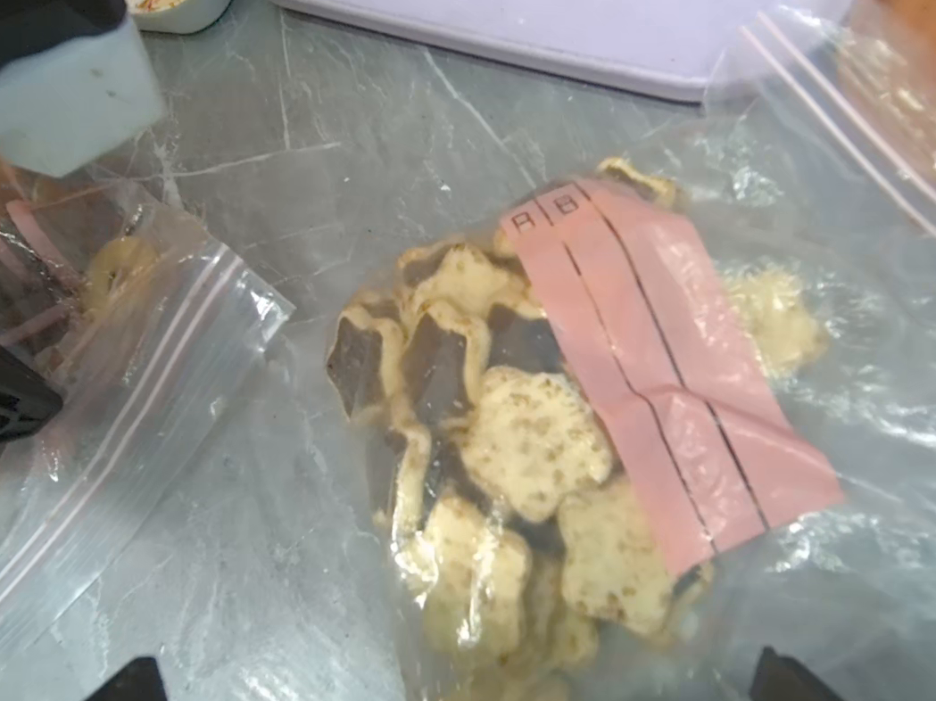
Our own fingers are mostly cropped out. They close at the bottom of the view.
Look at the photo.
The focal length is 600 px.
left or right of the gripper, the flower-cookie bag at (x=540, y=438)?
right

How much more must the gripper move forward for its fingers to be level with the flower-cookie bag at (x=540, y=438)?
about 42mm

